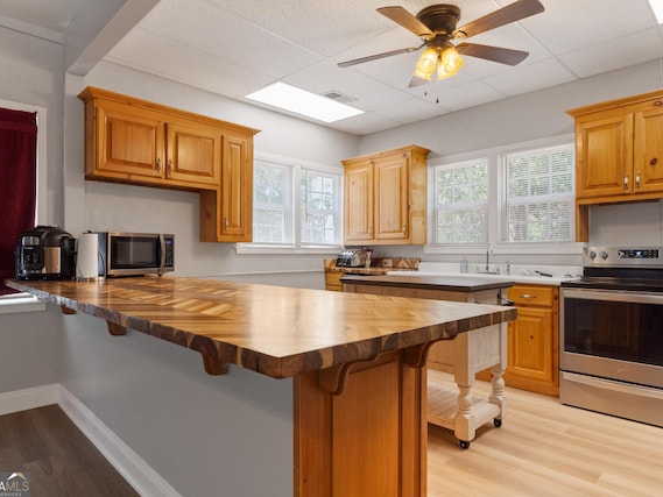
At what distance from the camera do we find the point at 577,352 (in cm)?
314

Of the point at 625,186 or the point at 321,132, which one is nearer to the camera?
the point at 625,186

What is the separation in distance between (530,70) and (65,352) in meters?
4.32

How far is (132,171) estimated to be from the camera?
128 inches

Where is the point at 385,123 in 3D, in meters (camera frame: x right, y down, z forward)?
(0.65, -1.50, 5.14)

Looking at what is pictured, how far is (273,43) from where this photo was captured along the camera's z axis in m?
3.16

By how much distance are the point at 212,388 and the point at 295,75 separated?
118 inches

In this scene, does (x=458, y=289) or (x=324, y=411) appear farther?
(x=458, y=289)

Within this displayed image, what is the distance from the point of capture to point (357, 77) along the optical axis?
3773 mm

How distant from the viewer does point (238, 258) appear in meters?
4.32

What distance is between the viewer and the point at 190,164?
358 cm

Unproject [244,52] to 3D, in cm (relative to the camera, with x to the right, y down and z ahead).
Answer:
(-68, -152, 330)

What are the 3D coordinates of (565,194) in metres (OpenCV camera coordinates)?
(2.20, -0.50, 4.02)

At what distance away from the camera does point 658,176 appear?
3.06 meters

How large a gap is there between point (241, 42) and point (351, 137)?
2.62m

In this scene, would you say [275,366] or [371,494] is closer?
[275,366]

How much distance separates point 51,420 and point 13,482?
0.77 meters

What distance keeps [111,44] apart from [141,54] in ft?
2.30

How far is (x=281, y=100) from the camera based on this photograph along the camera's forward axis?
440 centimetres

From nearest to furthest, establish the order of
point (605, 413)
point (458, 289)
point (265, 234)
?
point (458, 289)
point (605, 413)
point (265, 234)

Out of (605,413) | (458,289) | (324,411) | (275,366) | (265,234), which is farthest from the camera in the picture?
(265,234)

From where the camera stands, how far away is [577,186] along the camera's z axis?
346 centimetres

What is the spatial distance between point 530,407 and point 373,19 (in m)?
2.93
